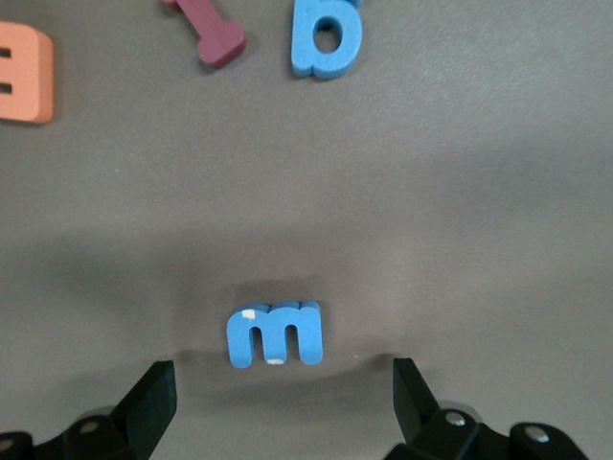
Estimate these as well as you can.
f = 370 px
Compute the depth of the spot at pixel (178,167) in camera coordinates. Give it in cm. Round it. around 14 cm
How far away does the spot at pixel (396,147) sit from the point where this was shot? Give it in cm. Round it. around 14 cm
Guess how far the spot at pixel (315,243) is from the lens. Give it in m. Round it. around 0.15 m
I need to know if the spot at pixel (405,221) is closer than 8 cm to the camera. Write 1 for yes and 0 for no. 0
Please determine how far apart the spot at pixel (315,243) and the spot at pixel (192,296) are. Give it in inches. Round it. around 2 in
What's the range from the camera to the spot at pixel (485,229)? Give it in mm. around 144 mm
